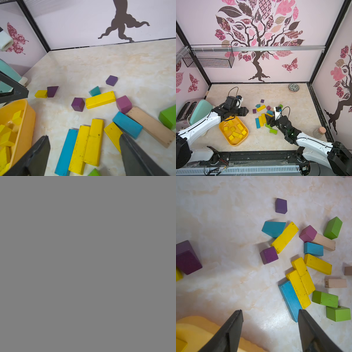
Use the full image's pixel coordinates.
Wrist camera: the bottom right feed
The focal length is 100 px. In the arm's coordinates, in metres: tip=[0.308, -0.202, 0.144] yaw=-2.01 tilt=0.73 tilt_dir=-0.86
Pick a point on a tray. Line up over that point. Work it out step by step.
Tray: pixel (189, 326)
Going straight down, the gripper lands at: (249, 295)
Offset right in the picture ≈ -0.085 m
Offset up in the picture ≈ -0.022 m
Picture right, in the arm's axes = (cos(yaw), sin(yaw)) = (cos(-2.01), sin(-2.01)) = (-0.425, -0.905)
Picture up, in the arm's axes = (-sin(yaw), cos(yaw)) = (0.905, -0.425)
Move = offset right × picture right + offset up × picture up = -0.085 × (-0.425, -0.905) + (-0.022) × (0.905, -0.425) = (0.016, 0.086) m
New position = tip + move = (0.308, -0.202) + (0.016, 0.086) = (0.324, -0.116) m
Length of the move = √(0.016² + 0.086²) = 0.087 m
Lined up to begin with (within 0.02 m)? 0.087 ≥ 0.02, so no
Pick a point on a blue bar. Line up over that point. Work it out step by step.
Blue bar: pixel (290, 299)
Going straight down, the gripper lands at: (249, 295)
Offset right in the picture ≈ 0.097 m
Offset up in the picture ≈ -0.012 m
Picture right, in the arm's axes = (cos(yaw), sin(yaw)) = (cos(-2.01), sin(-2.01)) = (-0.425, -0.905)
Picture up, in the arm's axes = (-sin(yaw), cos(yaw)) = (0.905, -0.425)
Move = offset right × picture right + offset up × picture up = 0.097 × (-0.425, -0.905) + (-0.012) × (0.905, -0.425) = (-0.052, -0.083) m
New position = tip + move = (0.308, -0.202) + (-0.052, -0.083) = (0.256, -0.285) m
Length of the move = √((-0.052)² + (-0.083)²) = 0.098 m
Lined up to begin with (within 0.02 m)? 0.098 ≥ 0.02, so no
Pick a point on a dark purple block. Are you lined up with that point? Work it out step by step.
Dark purple block: pixel (186, 258)
Going straight down, the gripper lands at: (249, 295)
Offset right in the picture ≈ -0.112 m
Offset up in the picture ≈ 0.068 m
Picture right, in the arm's axes = (cos(yaw), sin(yaw)) = (cos(-2.01), sin(-2.01)) = (-0.425, -0.905)
Picture up, in the arm's axes = (-sin(yaw), cos(yaw)) = (0.905, -0.425)
Move = offset right × picture right + offset up × picture up = -0.112 × (-0.425, -0.905) + 0.068 × (0.905, -0.425) = (0.109, 0.072) m
New position = tip + move = (0.308, -0.202) + (0.109, 0.072) = (0.417, -0.130) m
Length of the move = √(0.109² + 0.072²) = 0.131 m
Lined up (within 0.02 m)? 0.131 ≥ 0.02, so no
